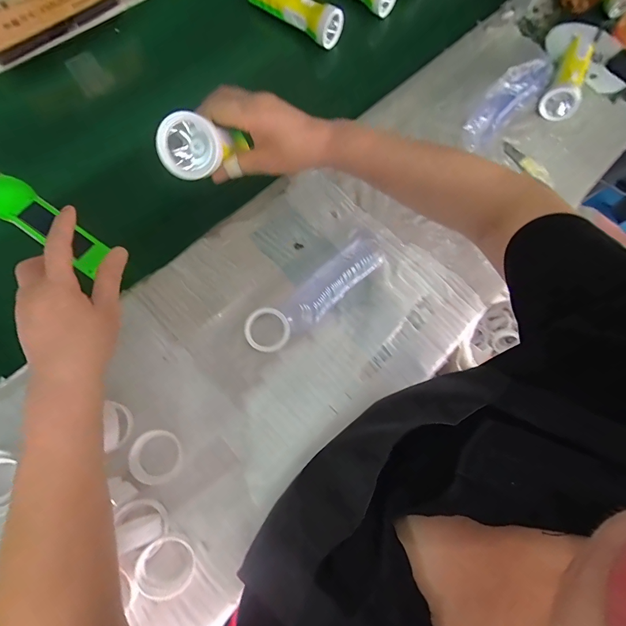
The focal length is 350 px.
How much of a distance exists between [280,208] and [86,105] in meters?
0.366

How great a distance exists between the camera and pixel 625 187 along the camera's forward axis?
93.1 cm

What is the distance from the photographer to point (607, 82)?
0.519 m

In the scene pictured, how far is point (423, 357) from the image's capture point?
1.453 feet

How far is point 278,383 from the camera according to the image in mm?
414

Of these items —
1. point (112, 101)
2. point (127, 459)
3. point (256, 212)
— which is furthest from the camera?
point (112, 101)

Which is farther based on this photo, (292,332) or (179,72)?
(179,72)

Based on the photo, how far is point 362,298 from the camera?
1.512ft

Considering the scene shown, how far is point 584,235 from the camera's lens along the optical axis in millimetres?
290

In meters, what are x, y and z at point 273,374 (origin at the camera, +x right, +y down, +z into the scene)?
(-0.047, 0.074, 0.416)

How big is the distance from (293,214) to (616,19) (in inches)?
19.54

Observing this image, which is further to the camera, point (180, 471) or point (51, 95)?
point (51, 95)

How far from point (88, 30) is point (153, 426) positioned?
559 millimetres

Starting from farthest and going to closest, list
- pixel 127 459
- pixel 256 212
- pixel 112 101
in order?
pixel 112 101
pixel 256 212
pixel 127 459

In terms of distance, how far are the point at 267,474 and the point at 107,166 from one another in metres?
0.571

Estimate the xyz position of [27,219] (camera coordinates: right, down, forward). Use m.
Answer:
(-0.331, -0.108, 0.401)

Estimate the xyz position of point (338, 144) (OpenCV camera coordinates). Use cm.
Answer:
(2.5, -16.4, 33.9)

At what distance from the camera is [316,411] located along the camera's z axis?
1.340 ft

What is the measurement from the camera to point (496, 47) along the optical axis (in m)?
0.534

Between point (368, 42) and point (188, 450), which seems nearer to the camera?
point (188, 450)

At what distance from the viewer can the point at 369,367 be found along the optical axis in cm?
43.0

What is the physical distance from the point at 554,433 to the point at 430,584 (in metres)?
0.109

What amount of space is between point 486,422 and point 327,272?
27.9cm
